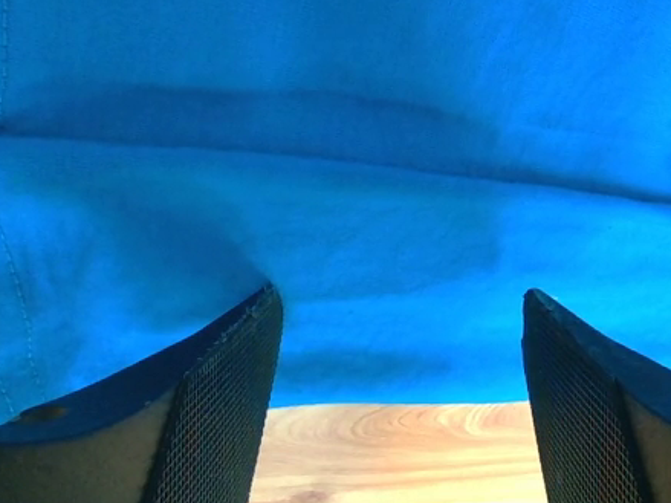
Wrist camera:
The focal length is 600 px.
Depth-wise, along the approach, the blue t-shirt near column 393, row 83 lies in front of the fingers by 1.7 cm.
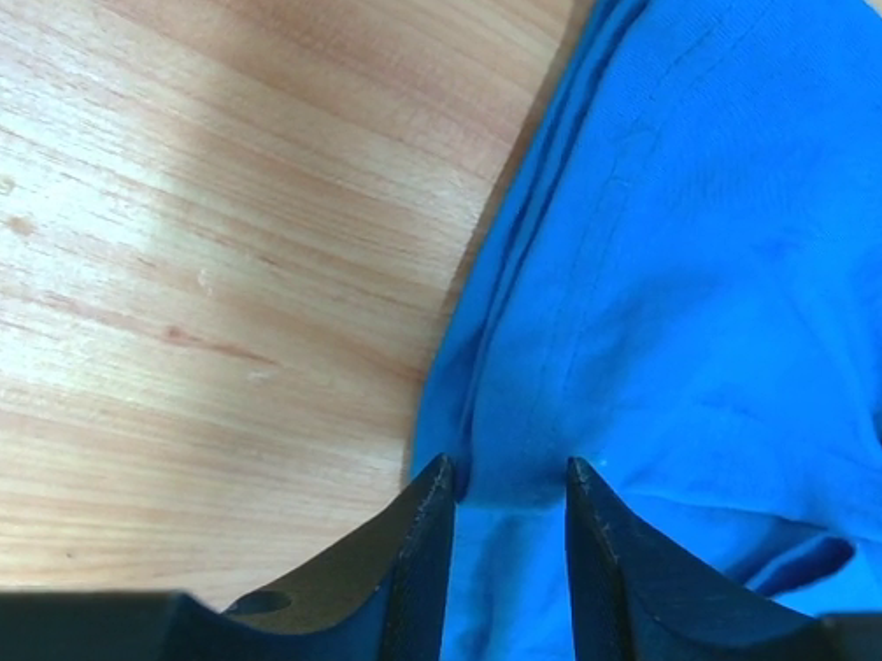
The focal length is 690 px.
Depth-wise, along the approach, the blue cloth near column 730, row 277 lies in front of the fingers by 4.0 cm.
